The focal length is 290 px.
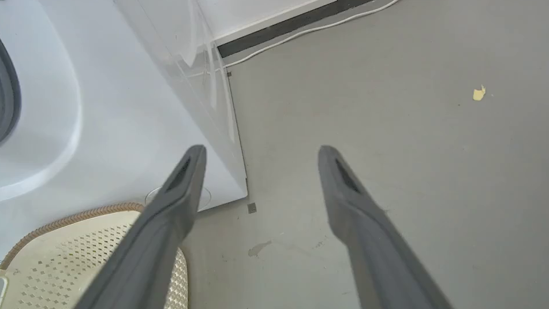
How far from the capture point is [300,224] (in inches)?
20.63

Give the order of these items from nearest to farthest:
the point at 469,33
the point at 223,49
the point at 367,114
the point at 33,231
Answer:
the point at 33,231
the point at 367,114
the point at 469,33
the point at 223,49

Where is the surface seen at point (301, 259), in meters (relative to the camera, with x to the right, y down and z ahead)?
(0.043, 0.175, 0.490)

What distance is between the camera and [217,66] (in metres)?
0.731

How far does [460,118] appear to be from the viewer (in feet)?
1.868

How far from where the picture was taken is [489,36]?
670 mm

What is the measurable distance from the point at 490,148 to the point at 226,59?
28.19 inches

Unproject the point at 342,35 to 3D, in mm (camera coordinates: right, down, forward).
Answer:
(191, -339, 804)

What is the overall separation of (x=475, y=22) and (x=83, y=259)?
1.032 meters

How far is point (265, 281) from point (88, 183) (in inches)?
12.68

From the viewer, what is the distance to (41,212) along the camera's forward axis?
44.0 centimetres

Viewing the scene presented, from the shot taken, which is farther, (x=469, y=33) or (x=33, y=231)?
(x=469, y=33)

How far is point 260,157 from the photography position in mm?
632

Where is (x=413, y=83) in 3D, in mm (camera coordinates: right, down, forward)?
(308, -159, 647)

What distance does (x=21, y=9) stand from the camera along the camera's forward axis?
235mm

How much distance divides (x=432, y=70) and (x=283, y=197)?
1.464 feet

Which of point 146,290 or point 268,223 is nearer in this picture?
point 146,290

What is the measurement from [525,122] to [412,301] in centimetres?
64.1

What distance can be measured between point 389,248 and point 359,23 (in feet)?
2.858

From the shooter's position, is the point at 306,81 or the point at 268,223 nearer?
the point at 268,223

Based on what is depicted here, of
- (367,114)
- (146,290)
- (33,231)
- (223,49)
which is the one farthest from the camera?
(223,49)

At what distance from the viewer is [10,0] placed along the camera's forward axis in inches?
8.95

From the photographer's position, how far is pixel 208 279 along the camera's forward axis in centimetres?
50.5
